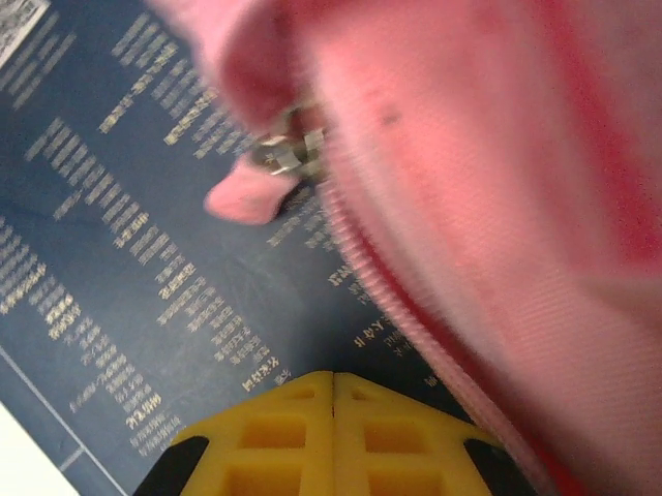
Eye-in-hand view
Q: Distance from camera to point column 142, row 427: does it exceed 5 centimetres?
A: yes
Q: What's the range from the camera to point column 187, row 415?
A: about 10.1 centimetres
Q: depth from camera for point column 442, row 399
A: about 9.3 centimetres
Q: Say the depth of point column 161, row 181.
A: about 9.9 centimetres
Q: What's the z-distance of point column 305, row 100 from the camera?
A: about 8.8 centimetres
